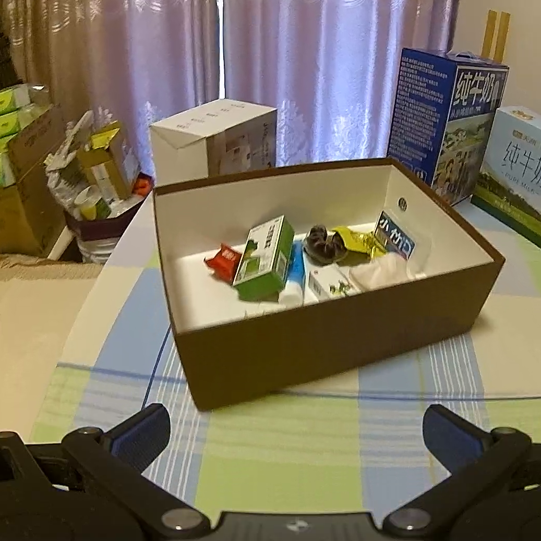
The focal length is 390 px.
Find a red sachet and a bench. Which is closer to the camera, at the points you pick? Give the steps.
Red sachet: at (223, 259), depth ≈ 49.8 cm
Bench: at (411, 452), depth ≈ 35.8 cm
Comparison: 35.8 < 49.8
Answer: bench
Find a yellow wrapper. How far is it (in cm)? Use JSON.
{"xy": [357, 241], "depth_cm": 52.8}
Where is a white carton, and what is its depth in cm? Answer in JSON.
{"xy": [213, 139], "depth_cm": 53.6}
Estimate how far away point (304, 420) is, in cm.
38.4
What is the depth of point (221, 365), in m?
0.339
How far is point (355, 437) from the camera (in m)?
0.370
